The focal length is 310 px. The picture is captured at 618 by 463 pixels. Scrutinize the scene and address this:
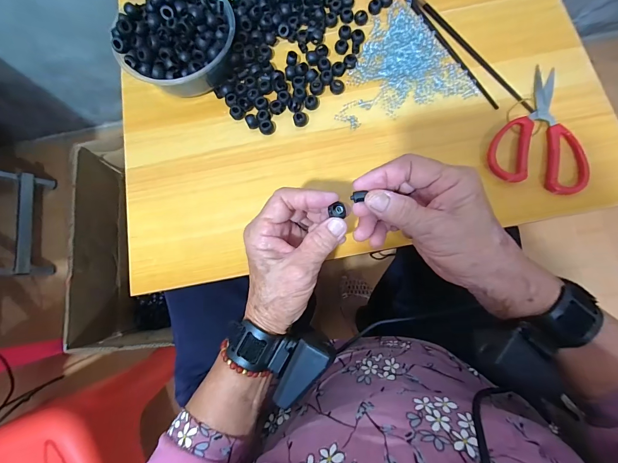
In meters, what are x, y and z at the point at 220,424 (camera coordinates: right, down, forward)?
(-0.074, 0.161, 0.260)

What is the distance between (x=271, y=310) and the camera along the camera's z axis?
0.26 meters

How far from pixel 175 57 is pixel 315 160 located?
200 mm

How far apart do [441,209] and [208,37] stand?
31.8 centimetres

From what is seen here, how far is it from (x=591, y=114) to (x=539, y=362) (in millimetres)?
317

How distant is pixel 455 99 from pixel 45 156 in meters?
1.14

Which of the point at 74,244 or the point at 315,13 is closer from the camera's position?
the point at 315,13

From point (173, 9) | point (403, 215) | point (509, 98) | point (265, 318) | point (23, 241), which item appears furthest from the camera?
point (23, 241)

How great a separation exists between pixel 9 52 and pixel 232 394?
0.88m

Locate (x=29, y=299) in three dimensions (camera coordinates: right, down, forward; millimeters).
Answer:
(-814, 197, 888)

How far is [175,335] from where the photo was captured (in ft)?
1.37

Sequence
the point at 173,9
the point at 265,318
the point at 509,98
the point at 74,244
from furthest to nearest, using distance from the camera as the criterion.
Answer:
1. the point at 74,244
2. the point at 509,98
3. the point at 173,9
4. the point at 265,318

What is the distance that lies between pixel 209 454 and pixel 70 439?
42.7 centimetres

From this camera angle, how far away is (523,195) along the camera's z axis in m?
0.36

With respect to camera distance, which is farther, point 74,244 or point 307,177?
point 74,244

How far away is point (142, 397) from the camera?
0.61 m

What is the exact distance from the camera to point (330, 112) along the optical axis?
1.251 ft

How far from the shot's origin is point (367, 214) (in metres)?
0.27

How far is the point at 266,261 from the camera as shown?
258 millimetres

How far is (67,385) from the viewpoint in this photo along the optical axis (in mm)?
692

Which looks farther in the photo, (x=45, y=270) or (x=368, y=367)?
(x=45, y=270)

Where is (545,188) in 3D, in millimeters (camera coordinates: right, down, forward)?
(271, -49, 353)

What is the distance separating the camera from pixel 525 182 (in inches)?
14.04
